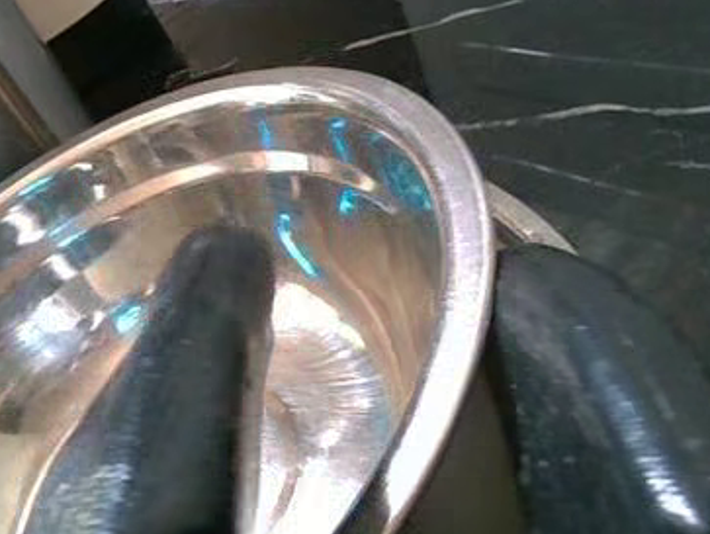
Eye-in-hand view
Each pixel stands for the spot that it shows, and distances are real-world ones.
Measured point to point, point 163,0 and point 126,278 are 297 mm apart.
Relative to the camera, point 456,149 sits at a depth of 118 mm.
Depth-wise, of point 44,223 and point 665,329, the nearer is point 665,329.
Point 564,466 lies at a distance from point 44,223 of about 145 mm.
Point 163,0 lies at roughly 427 mm from the camera.
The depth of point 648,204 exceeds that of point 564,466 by 107 mm.
